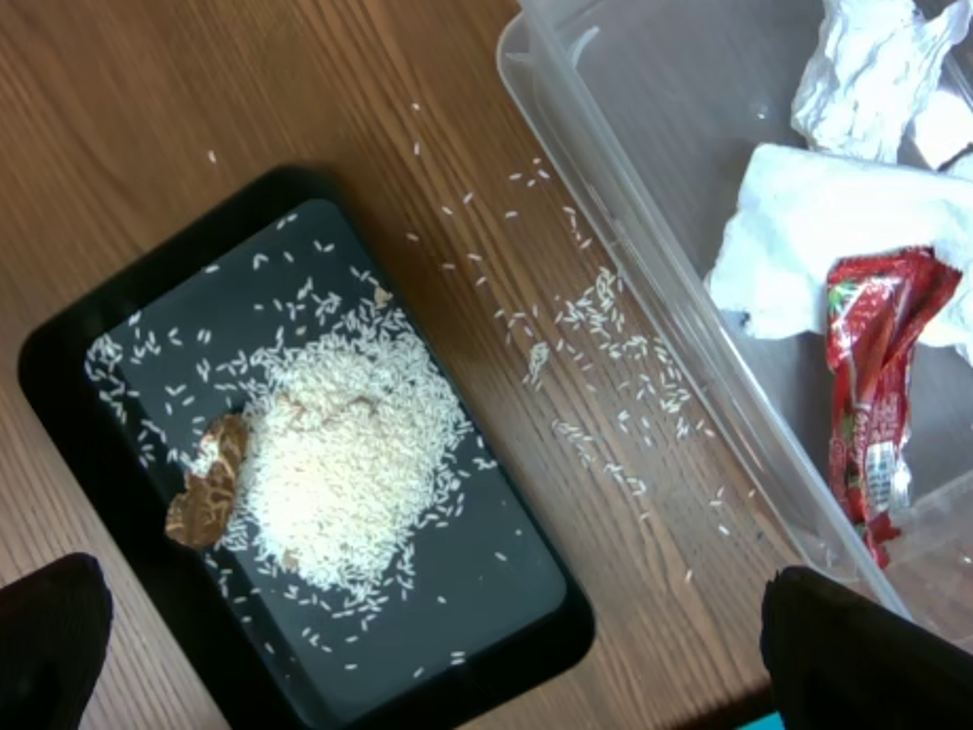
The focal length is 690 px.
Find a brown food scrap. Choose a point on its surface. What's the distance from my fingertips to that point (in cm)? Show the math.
Where the fingertips would meet: at (434, 595), depth ≈ 9.5 cm
Brown food scrap: at (206, 504), depth ≈ 34.8 cm
Forward = object depth − fingertip depth = 34.8 − 9.5 = 25.3 cm
Right of the fingertips ≈ -11.8 cm
Down from the fingertips ≈ 4.3 cm
Total distance = √(forward² + right² + down²) = √(25.3² + (-11.8)² + 4.3²) = 28.2 cm
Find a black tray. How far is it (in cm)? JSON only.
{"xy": [510, 616], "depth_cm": 36.0}
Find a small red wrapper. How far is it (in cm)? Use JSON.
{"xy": [891, 288], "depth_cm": 29.5}
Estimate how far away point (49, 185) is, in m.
0.367
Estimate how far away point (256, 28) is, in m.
0.351
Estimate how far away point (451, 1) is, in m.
0.341
